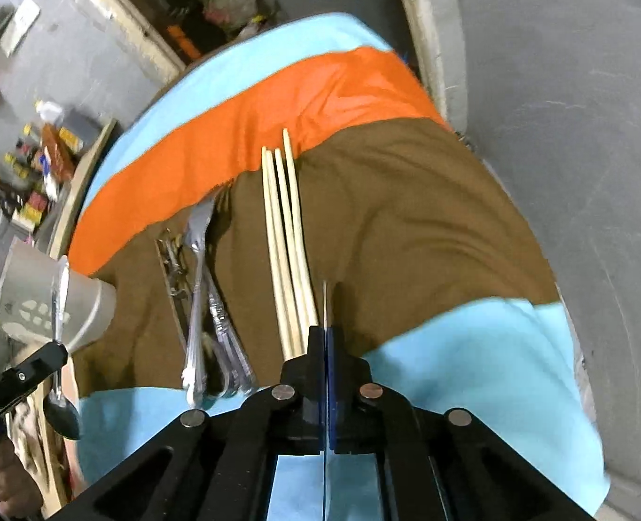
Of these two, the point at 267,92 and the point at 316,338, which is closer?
the point at 316,338

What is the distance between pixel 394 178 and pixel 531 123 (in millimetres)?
723

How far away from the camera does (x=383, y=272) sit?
145mm

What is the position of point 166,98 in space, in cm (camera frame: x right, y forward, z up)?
(-25.1, 36.8, 26.5)

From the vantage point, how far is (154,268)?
21.8 centimetres

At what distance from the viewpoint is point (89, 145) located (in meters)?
0.578

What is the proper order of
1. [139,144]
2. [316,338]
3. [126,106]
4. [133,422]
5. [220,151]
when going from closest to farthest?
[316,338] < [133,422] < [220,151] < [139,144] < [126,106]

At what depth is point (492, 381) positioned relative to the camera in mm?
106

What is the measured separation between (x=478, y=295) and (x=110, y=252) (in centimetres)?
34.9

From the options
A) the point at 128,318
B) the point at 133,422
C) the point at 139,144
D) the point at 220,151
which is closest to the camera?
the point at 133,422

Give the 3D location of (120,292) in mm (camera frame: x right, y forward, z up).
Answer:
(-196, 233, -31)

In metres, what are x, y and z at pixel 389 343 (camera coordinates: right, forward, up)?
(0.033, 0.131, -0.039)

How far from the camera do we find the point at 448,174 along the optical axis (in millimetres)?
159

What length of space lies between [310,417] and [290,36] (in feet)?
1.390

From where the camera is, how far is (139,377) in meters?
0.175

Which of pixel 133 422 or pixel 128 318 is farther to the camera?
pixel 128 318

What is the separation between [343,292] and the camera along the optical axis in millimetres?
147

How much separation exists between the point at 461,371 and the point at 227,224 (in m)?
0.173

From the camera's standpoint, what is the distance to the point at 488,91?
0.681m

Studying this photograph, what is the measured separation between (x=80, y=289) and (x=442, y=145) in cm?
33.1

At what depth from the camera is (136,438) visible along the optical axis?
15.2cm

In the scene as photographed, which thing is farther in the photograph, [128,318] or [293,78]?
[293,78]

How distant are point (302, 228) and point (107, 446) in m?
0.256
